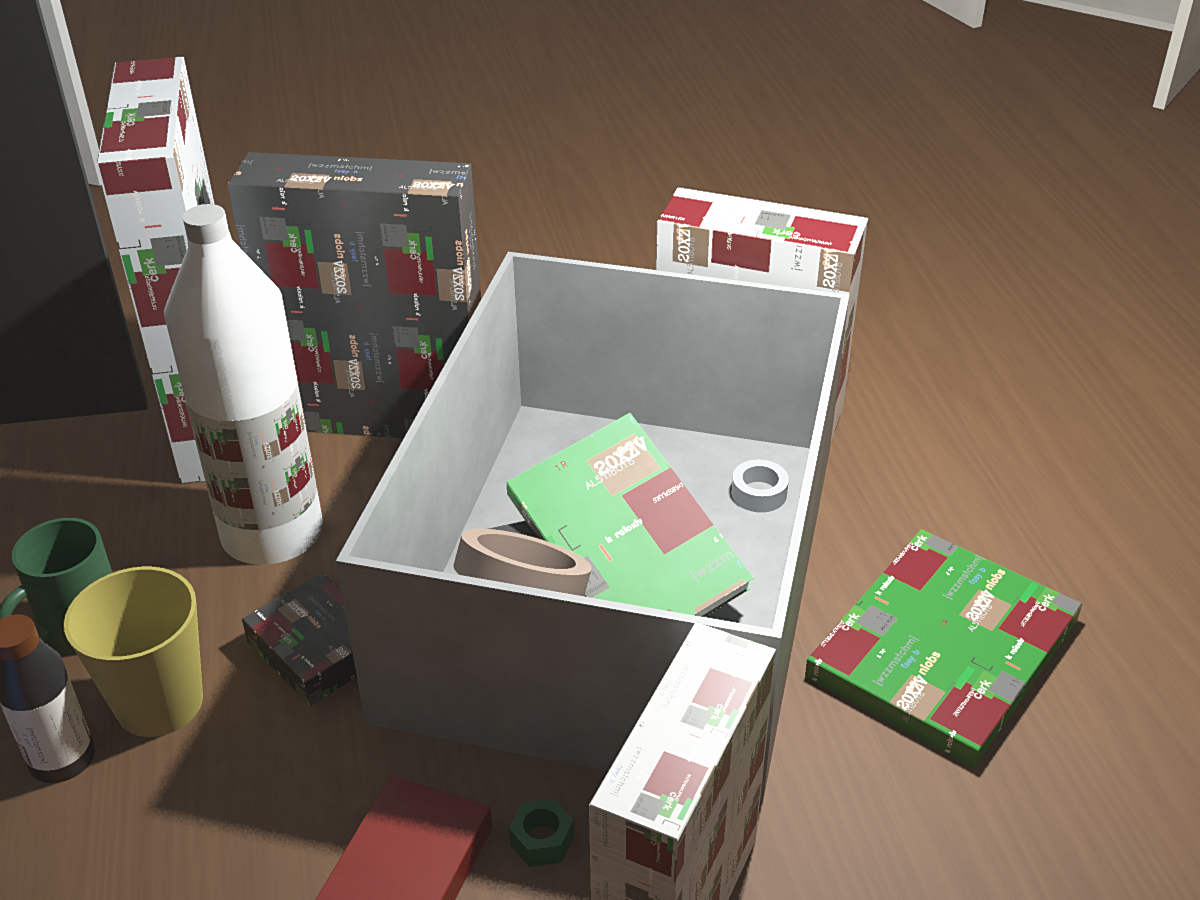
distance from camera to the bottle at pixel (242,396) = 107 cm
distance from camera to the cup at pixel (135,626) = 106 cm
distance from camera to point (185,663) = 101 cm
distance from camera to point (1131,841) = 97 cm
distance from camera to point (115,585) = 104 cm
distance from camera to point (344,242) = 118 cm
